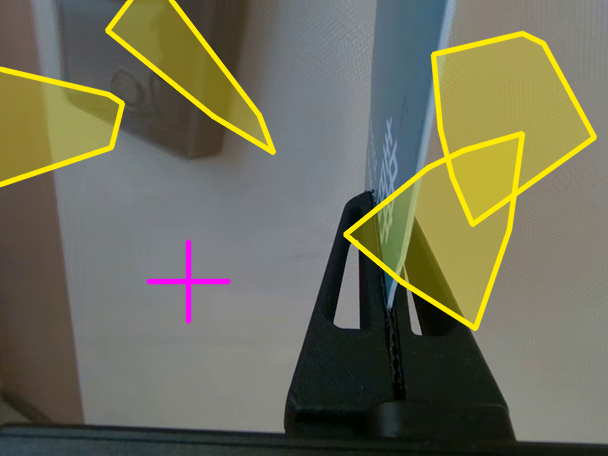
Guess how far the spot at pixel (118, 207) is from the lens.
25.1 centimetres

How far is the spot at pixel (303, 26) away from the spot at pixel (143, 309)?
22.5 centimetres

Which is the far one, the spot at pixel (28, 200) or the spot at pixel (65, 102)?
The spot at pixel (28, 200)

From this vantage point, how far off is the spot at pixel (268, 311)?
23.8 centimetres

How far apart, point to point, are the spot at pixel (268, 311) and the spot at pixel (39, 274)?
43.2 centimetres

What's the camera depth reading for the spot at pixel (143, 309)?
29.5 centimetres

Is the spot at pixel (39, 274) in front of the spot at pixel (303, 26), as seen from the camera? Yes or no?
No

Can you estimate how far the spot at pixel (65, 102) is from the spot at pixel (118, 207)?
6.2 centimetres

